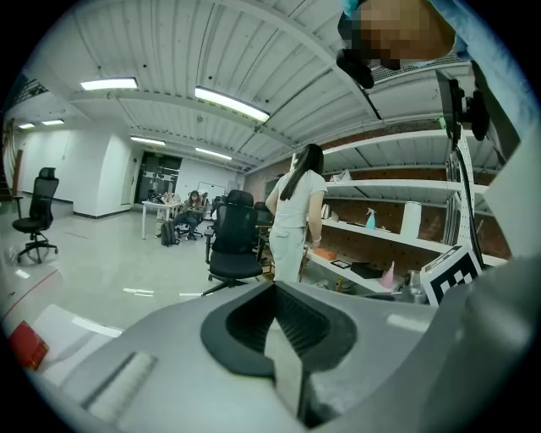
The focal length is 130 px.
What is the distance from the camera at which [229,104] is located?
56.41 inches

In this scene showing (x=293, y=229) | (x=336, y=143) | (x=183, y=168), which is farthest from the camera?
(x=183, y=168)

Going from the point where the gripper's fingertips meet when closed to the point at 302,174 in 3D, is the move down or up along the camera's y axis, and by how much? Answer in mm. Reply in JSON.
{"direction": "up", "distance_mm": 346}

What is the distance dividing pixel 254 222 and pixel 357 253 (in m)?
1.388

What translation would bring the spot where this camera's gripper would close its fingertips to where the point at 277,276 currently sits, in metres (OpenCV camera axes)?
(0.024, 0.368, 0.759)

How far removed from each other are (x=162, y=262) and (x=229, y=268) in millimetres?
1268

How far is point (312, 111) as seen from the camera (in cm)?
174.3

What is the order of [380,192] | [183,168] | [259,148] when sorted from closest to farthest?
[380,192]
[259,148]
[183,168]

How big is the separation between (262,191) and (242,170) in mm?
1566

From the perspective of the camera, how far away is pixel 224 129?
9.045 ft

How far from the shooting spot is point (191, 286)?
1.200m

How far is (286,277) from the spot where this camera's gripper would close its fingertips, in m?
0.827

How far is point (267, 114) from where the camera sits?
5.337 feet

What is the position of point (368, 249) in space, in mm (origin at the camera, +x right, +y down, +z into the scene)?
(1182, 384, 1358)

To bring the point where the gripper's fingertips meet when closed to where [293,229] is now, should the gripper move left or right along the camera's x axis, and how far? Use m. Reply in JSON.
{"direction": "right", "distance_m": 0.126}

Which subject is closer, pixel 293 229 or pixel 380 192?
pixel 293 229

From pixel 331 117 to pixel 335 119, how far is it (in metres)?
0.073

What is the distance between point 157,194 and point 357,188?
3.270 m

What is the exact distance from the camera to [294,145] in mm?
2870

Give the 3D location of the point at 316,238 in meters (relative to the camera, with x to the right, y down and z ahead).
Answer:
(0.304, 0.145, 0.866)

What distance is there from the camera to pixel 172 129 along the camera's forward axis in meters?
2.679

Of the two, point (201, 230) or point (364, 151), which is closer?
point (364, 151)

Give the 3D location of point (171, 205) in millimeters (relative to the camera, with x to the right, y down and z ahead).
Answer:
(-1992, -243, 2100)

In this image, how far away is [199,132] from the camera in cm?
288.5

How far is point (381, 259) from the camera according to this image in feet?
3.926

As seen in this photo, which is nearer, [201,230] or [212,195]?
[201,230]

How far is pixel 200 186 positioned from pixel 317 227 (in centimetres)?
493.6
